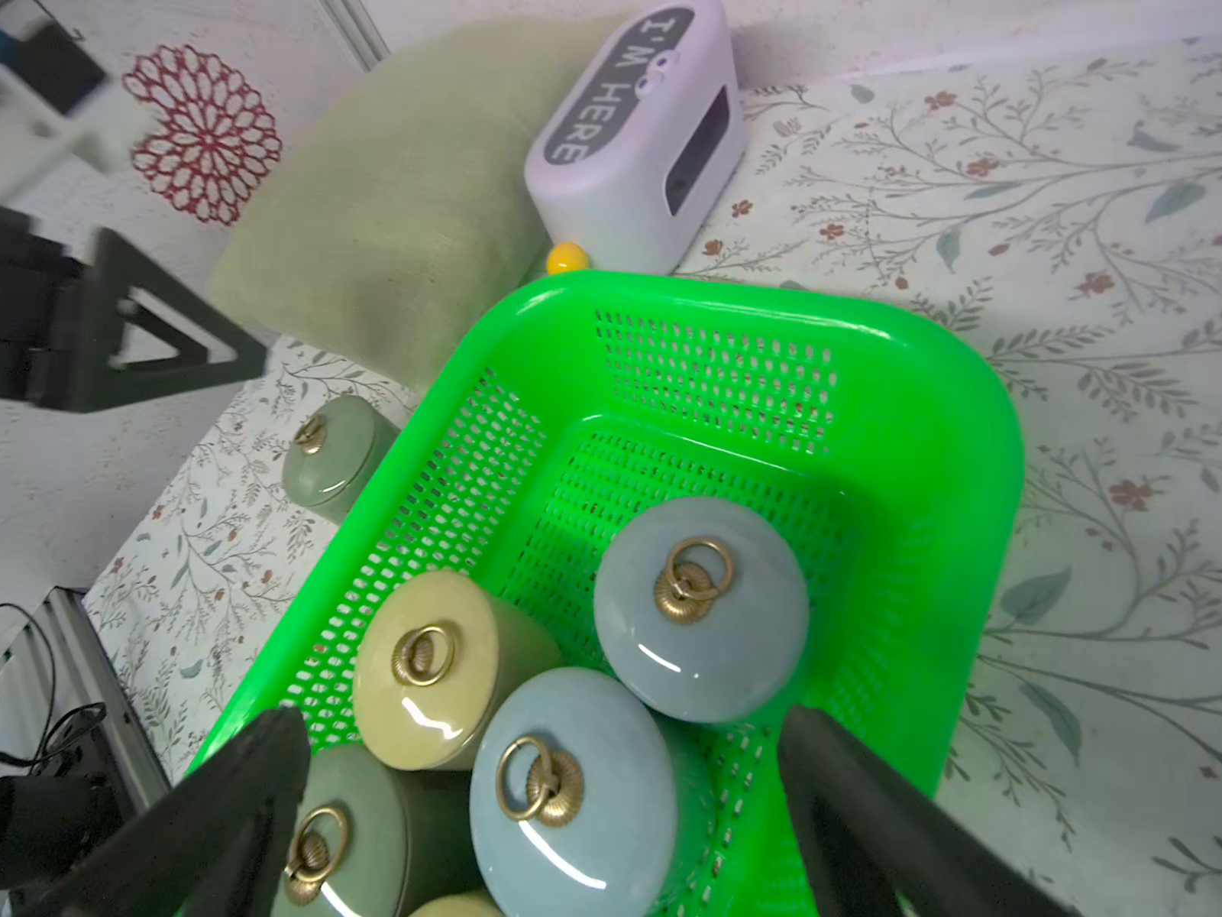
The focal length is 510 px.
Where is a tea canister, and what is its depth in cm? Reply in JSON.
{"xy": [698, 584], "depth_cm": 19.0}
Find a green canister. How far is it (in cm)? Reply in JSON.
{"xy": [342, 441], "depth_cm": 34.6}
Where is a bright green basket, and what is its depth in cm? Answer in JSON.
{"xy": [627, 393], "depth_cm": 34.0}
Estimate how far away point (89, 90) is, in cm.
21.0
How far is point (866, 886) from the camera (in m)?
0.080
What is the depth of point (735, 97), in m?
0.395
